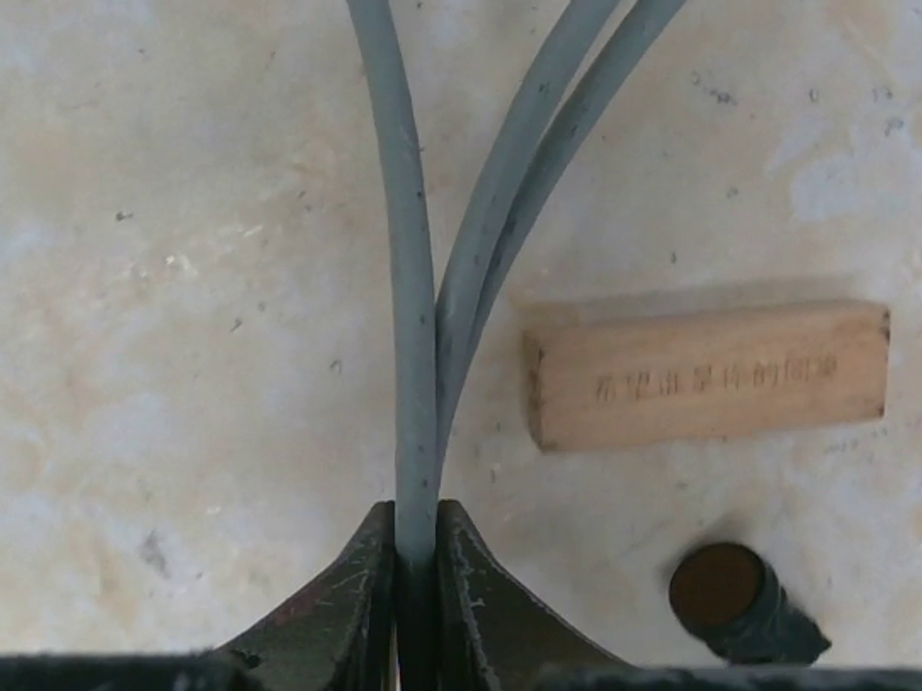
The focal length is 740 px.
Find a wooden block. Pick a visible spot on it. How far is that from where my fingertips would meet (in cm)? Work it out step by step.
Where the fingertips would meet: pixel (419, 515), depth ~ 14.9 cm
Wooden block: pixel (752, 370), depth ~ 15.2 cm
Forward = object depth - fingertip depth = 15.2 - 14.9 = 0.3 cm
Right of the fingertips ~ 6.9 cm
Down from the fingertips ~ -3.0 cm
Distance = sqrt(forward**2 + right**2 + down**2) = sqrt(0.3**2 + 6.9**2 + (-3.0)**2) = 7.5 cm
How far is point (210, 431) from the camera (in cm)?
16.1
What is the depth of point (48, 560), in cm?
16.5
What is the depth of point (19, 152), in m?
0.144
